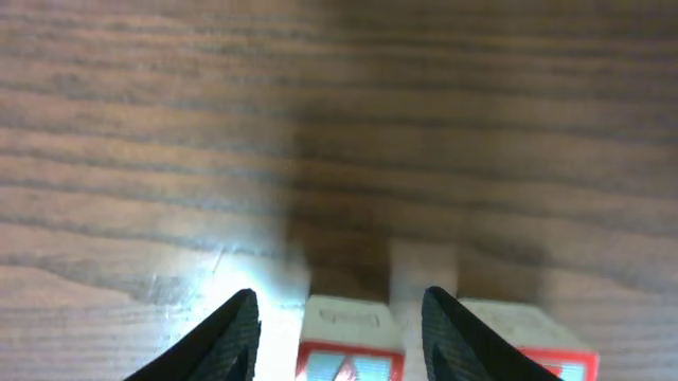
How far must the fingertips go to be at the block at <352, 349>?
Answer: 1.0 cm
